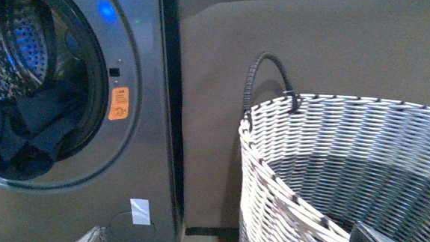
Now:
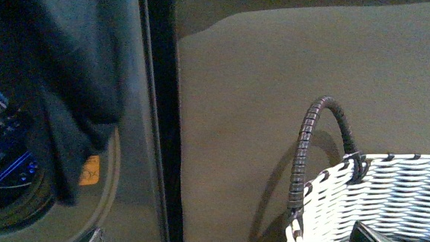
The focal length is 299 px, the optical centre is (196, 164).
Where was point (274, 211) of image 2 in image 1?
hidden
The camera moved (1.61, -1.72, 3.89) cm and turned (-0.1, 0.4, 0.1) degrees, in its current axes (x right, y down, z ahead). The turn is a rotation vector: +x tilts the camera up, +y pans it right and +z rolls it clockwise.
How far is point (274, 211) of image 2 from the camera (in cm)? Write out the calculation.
In image 1: hidden, so can't triangulate
Depth ≈ 36.4 cm
